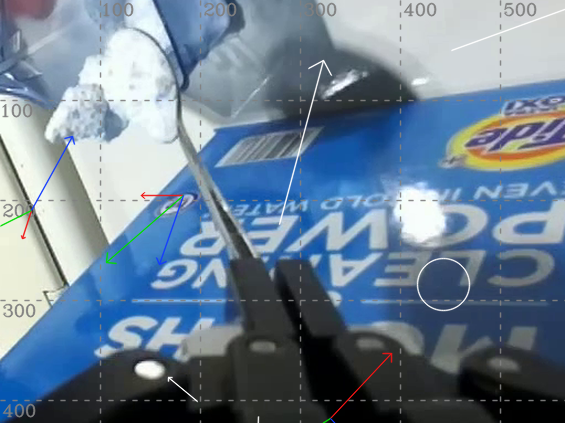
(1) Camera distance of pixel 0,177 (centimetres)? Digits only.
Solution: 45.7
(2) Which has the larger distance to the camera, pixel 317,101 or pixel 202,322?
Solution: pixel 317,101
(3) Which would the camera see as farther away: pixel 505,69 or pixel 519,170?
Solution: pixel 505,69
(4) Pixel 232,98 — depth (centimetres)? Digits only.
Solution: 37.5
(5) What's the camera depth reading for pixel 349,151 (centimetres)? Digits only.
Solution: 31.1
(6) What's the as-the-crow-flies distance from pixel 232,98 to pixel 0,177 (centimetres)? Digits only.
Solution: 16.7
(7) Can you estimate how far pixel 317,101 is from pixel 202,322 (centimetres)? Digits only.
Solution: 15.3
